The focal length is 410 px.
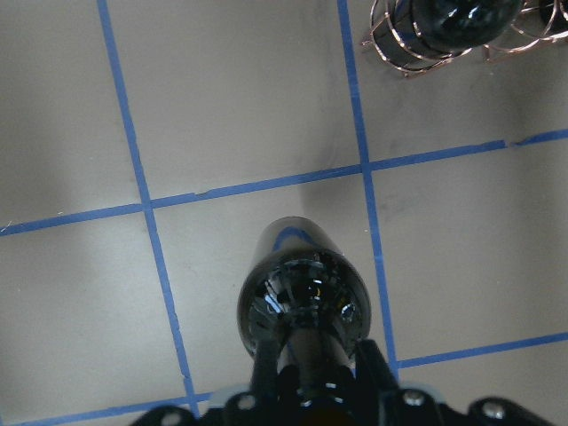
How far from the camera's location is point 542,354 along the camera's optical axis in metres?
0.490

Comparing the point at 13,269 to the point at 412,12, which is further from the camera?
the point at 13,269

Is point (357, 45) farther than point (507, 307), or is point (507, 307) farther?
point (507, 307)

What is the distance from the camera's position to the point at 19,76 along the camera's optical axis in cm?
42.5

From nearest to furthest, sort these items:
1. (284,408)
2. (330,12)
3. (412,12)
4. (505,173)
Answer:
(284,408) → (412,12) → (330,12) → (505,173)

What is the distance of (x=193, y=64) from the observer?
42.6 cm

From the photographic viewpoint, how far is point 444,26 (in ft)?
0.895

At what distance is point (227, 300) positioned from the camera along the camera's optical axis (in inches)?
18.54

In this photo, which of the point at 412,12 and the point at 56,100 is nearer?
the point at 412,12

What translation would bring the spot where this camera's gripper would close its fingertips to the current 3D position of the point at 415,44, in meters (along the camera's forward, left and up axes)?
(0.169, -0.091, 0.193)

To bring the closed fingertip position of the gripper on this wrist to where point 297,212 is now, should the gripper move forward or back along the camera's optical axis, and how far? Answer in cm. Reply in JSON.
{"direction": "forward", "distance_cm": 29.5}

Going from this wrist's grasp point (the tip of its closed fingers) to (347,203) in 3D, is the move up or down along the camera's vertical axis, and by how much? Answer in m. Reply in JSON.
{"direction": "up", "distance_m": 0.067}

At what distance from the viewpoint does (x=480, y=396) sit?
1.634 feet

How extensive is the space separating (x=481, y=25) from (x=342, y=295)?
0.648 feet

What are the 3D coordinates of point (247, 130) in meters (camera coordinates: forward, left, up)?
(0.439, 0.045, 0.085)

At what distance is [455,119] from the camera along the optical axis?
44.0 cm

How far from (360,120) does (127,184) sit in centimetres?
26.2

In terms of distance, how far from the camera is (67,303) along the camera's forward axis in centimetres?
46.8

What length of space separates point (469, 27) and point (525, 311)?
1.176 ft

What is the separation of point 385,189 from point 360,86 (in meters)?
0.114

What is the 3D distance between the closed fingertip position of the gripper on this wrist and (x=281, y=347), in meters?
0.018

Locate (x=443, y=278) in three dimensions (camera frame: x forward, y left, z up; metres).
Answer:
(0.471, -0.177, -0.078)

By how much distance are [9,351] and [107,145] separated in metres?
0.273

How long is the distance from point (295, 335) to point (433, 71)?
359mm

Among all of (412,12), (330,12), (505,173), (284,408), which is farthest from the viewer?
(505,173)

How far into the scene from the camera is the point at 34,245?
45.6 centimetres

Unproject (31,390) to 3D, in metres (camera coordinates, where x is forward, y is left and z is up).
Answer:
(0.486, 0.308, -0.215)
